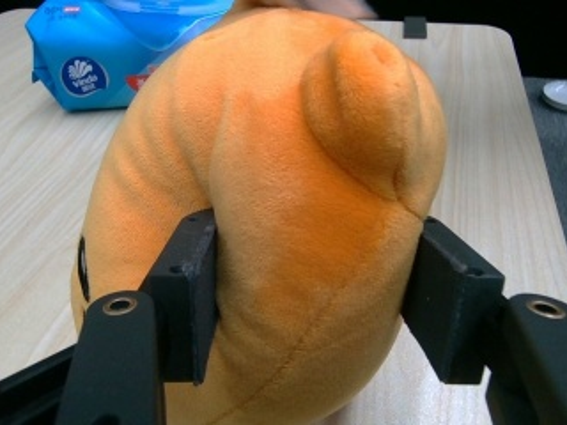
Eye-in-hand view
- camera-to-orange plush seen at (270, 220) distance: 77mm
- point (330, 218) observed depth: 77mm
- point (263, 57) z distance from camera: 82mm
- spatial distance point (484, 339) to the orange plush seen at (270, 220): 46mm
- 3D distance between point (330, 218) and point (194, 216): 33mm
- range to point (472, 347): 72mm
- lens-to-point (332, 71) distance: 71mm
